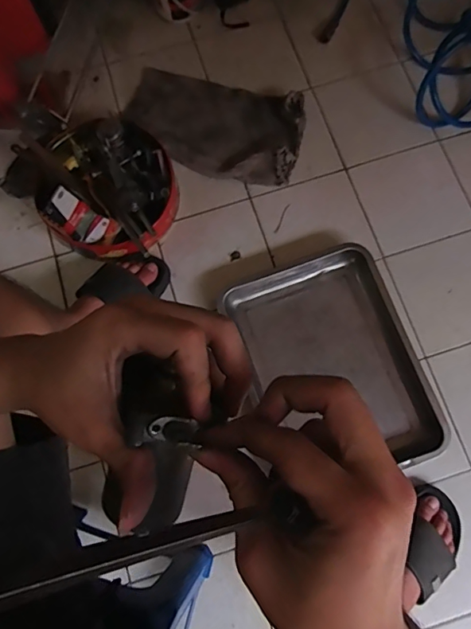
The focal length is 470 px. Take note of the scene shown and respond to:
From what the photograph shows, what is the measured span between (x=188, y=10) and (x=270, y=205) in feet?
1.56

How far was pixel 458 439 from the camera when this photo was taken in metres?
0.79

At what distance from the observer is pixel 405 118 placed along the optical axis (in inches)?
37.60

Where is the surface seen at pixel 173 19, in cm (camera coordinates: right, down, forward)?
(-13.1, -62.8, 100.1)

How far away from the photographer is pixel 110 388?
244 millimetres

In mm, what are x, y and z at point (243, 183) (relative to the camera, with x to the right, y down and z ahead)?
(15, -261, 935)

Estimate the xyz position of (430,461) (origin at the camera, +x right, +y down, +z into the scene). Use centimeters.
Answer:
(31.2, 23.6, 75.4)

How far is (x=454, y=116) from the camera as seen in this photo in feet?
3.10

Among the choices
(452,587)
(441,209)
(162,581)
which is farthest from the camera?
(441,209)

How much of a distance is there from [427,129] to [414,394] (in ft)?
1.74

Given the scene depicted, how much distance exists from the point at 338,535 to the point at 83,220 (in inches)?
29.12

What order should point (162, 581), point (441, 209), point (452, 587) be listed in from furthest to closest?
point (441, 209)
point (452, 587)
point (162, 581)

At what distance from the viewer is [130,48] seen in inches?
39.47

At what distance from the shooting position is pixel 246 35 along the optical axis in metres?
0.99

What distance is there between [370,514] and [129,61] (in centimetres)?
105.8

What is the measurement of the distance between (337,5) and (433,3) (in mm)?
214

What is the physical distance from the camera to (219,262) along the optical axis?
88.8 cm

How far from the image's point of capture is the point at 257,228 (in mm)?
896

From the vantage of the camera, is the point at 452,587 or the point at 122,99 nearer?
the point at 452,587

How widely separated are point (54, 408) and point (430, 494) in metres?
0.69

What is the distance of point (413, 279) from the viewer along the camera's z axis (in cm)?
87.0

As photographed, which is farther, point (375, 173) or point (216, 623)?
point (375, 173)
